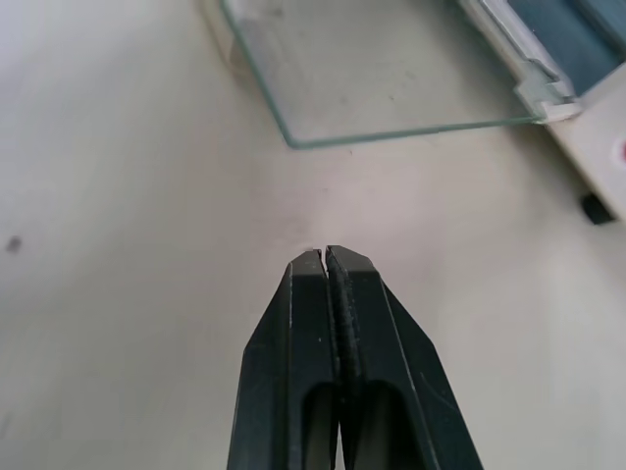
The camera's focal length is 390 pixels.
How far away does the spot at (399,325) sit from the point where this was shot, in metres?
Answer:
~0.066 m.
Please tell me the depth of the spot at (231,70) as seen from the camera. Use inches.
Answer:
~6.3 in.
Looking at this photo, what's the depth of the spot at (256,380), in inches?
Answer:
~2.3 in.
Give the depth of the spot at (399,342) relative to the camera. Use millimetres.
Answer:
~63 mm.
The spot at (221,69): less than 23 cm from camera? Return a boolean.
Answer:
True
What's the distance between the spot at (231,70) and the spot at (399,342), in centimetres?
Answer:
~13.9 cm.
